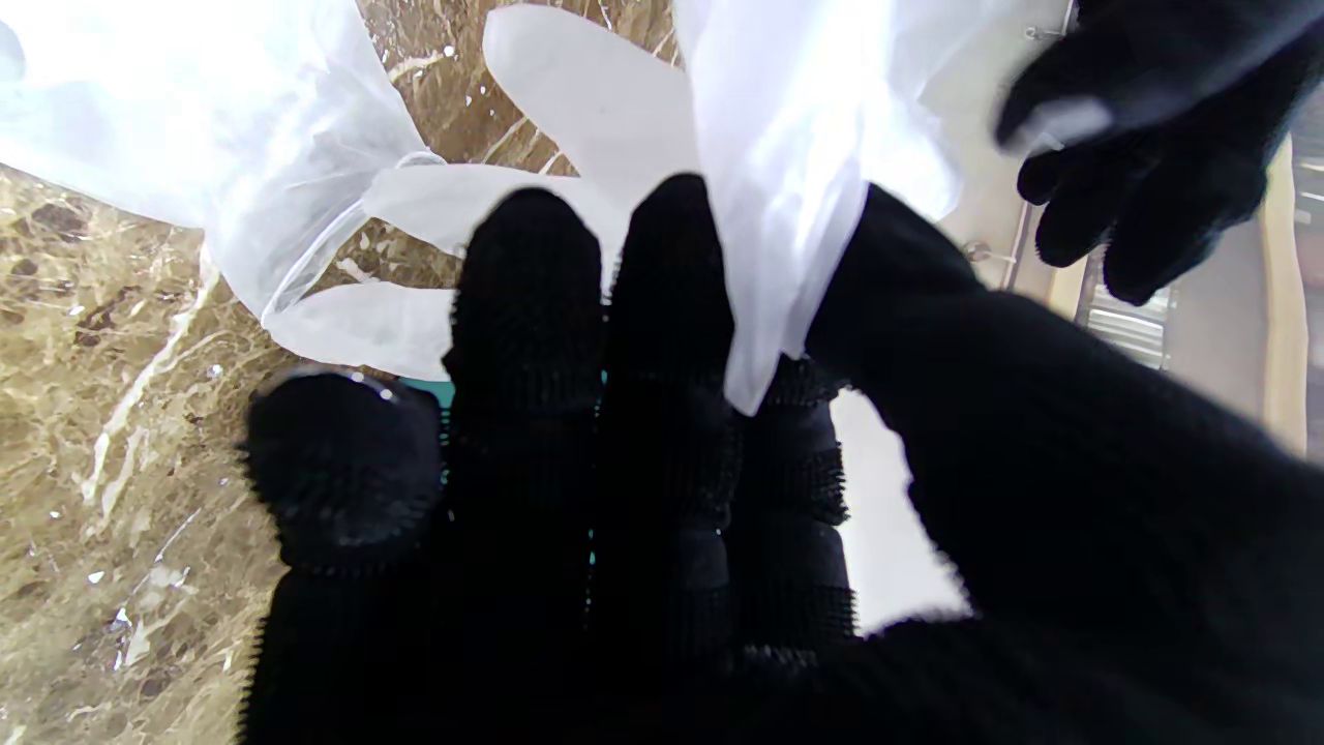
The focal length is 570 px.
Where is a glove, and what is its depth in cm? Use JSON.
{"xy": [1151, 187], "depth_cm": 15.5}
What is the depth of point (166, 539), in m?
0.228
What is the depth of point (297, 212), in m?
0.225
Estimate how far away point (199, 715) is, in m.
0.274
